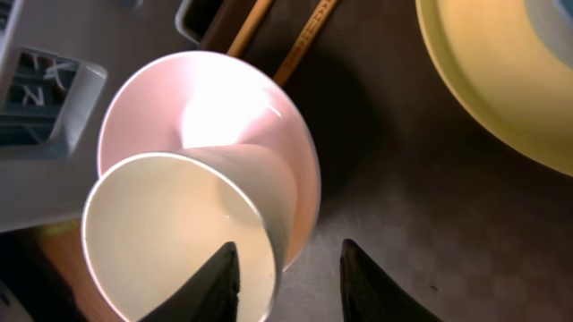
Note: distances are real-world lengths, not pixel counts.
Based on this photo, what's the distance between point <388, 278> and point <77, 61>?
Answer:
0.161 m
Need the farther of point <111, 224> and point <388, 278> from the camera.
Answer:
point <111, 224>
How far does point <459, 158> lie from the point of view of this shot?
Answer:
0.142 m
Tell me the distance between point <140, 302> and point <111, 224>.
Answer:
0.033 m
Depth estimate for point <37, 162>, please.
Answer:
0.155 m
Can you estimate how far point <543, 233> is from point <37, 162>?
Answer:
0.256 m
Please tell me the depth of point <140, 302> as seen from the camera.
Answer:
0.115 m
